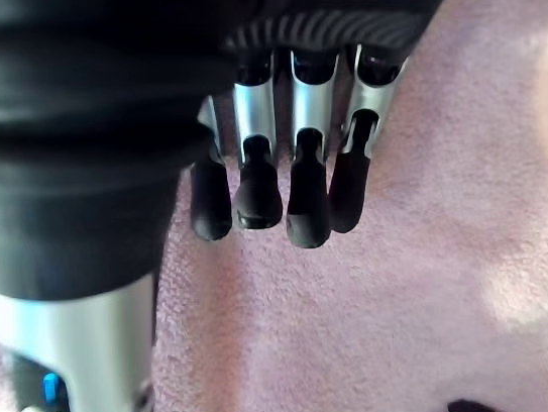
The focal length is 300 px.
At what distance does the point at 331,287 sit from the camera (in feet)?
0.553

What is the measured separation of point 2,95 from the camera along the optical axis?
0.039 meters

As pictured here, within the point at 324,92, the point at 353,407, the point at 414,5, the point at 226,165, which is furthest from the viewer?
the point at 353,407

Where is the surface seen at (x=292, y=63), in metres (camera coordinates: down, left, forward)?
(-0.053, -0.007, 0.113)

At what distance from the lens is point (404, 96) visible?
13.1 cm

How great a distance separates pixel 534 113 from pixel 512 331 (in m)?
0.130

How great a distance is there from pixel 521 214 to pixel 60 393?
0.197 meters

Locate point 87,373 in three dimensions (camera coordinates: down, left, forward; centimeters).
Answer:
(3.5, 3.9, 6.3)

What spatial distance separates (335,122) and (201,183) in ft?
0.215

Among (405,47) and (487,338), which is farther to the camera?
(487,338)

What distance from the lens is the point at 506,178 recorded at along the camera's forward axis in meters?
0.147

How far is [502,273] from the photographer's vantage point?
0.168 meters

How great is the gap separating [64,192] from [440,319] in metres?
0.198

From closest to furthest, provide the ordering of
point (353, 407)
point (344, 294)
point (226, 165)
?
point (226, 165), point (344, 294), point (353, 407)

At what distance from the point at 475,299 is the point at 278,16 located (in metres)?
0.185

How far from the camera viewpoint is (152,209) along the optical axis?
0.061 m

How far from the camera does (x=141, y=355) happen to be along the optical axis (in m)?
0.072

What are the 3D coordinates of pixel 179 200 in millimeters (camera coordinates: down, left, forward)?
(-3, 45, 144)

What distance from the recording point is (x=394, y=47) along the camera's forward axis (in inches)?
3.56

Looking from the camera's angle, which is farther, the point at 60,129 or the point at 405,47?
the point at 405,47

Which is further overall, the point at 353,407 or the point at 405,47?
the point at 353,407

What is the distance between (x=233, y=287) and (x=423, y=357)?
128 mm

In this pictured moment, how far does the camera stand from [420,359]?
191mm
